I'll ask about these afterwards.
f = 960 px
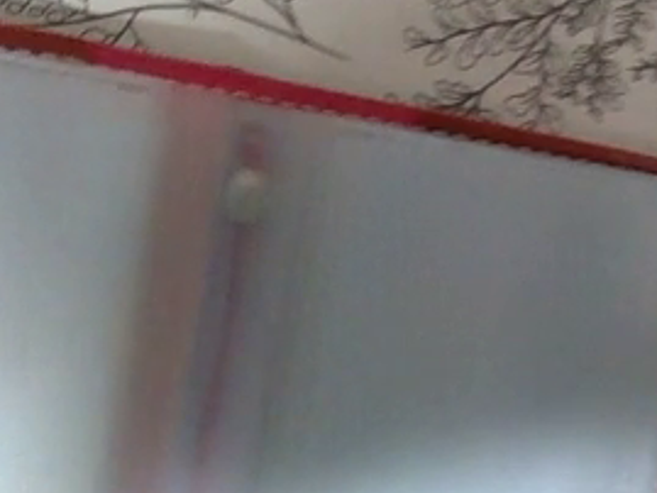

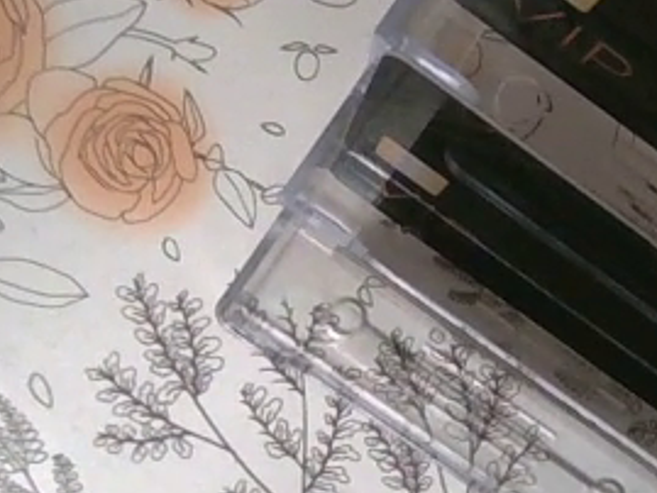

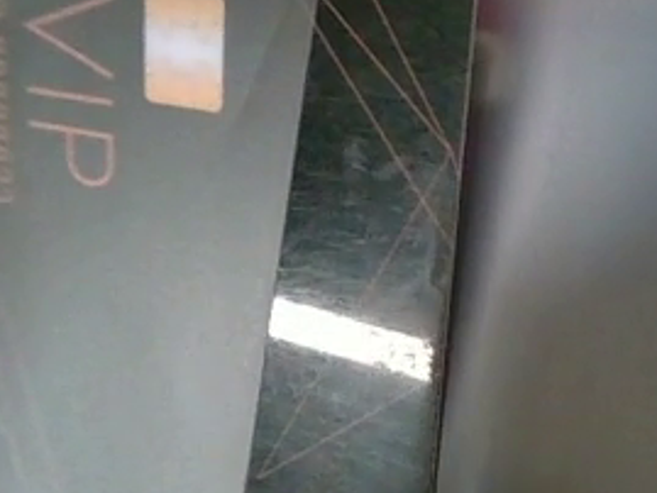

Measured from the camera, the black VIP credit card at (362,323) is 9.3 centimeters away.
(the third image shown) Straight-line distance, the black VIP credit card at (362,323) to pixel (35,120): 4.1 centimeters.
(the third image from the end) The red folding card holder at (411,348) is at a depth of 13.6 centimeters.
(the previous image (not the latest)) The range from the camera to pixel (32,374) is 19.2 centimeters.
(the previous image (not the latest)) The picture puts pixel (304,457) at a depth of 18.9 centimeters.
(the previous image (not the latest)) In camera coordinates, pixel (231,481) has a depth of 19.1 centimeters.
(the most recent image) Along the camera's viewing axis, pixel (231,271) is 9.8 centimeters out.
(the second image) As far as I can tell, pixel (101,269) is 18.9 centimeters from the camera.
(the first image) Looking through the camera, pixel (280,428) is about 13.5 centimeters away.
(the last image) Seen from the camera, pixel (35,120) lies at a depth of 10.4 centimeters.
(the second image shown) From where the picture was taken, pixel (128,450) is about 19.2 centimeters away.
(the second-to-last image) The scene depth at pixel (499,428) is 18.5 centimeters.
